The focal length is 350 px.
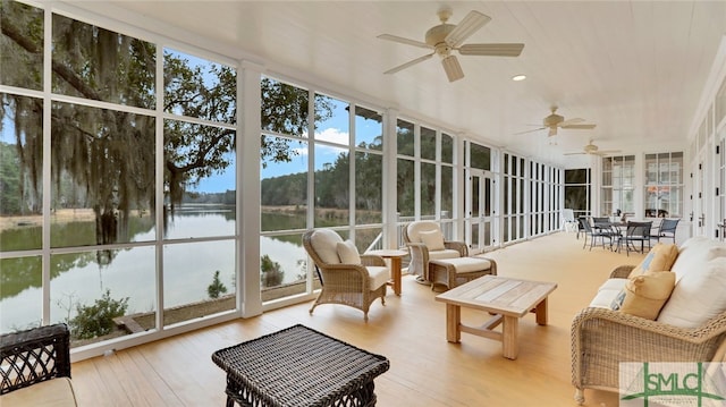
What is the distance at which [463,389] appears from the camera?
2.33 metres

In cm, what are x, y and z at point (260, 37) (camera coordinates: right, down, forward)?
(-100, -161, 336)

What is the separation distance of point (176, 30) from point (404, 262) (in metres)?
4.60

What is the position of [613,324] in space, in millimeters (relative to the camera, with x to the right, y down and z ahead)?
(1495, 726, 2066)

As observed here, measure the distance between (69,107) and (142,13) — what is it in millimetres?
980

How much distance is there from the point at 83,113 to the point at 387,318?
3.37 metres

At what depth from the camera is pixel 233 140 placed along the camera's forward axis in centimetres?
376

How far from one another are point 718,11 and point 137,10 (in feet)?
15.5

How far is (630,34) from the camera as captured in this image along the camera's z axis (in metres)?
3.17

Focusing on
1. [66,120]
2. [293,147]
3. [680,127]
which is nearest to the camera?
[66,120]

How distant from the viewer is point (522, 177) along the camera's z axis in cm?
1048

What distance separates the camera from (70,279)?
2.79 meters

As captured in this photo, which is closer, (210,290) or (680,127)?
(210,290)

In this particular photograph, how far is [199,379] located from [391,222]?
12.1 feet

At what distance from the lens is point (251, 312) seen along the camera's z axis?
12.4 ft

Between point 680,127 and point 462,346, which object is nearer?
point 462,346

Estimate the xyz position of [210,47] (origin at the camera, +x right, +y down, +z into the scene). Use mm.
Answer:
(-1519, -1559, 3441)

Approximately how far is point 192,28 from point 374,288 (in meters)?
3.14

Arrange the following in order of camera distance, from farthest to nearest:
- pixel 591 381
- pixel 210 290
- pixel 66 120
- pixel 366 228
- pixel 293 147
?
pixel 366 228, pixel 293 147, pixel 210 290, pixel 66 120, pixel 591 381

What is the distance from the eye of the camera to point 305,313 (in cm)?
392

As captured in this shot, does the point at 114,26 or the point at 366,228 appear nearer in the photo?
the point at 114,26

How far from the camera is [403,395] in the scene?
2275mm

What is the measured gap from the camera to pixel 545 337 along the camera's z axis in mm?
3199
